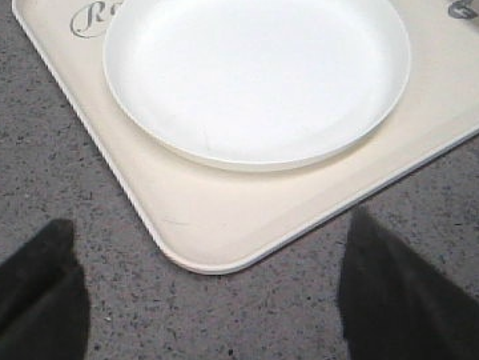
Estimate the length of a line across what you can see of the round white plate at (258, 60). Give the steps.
Actual size ≈ 18.0 cm
Opposite edges: (104, 60), (409, 60)
Size in the image = 409 - 104 = 305 px
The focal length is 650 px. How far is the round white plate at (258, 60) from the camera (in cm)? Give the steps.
Distance from the camera = focal length * actual size / size in the image = 650 * 18.0 / 305 = 38.4 cm
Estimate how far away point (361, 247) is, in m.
0.110
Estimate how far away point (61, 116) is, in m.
0.383
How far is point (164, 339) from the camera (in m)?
0.295
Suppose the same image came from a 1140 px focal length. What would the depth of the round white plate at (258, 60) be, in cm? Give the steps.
Distance from the camera = focal length * actual size / size in the image = 1140 * 18.0 / 305 = 67.3 cm
